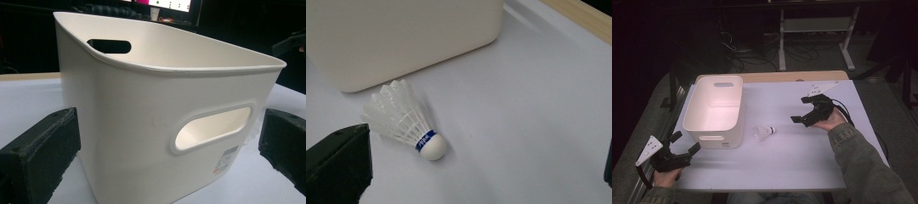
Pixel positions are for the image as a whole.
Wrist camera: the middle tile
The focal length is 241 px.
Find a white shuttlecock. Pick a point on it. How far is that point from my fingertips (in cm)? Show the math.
Where the fingertips would meet: pixel (482, 127), depth ≈ 11.2 cm
White shuttlecock: pixel (406, 120), depth ≈ 22.5 cm
Forward = object depth − fingertip depth = 22.5 − 11.2 = 11.3 cm
Right of the fingertips ≈ -6.3 cm
Down from the fingertips ≈ 0.0 cm
Total distance = √(forward² + right² + down²) = √(11.3² + (-6.3)² + 0.0²) = 12.9 cm
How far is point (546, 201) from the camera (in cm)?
20.6
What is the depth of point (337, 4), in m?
0.21
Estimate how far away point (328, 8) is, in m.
0.21
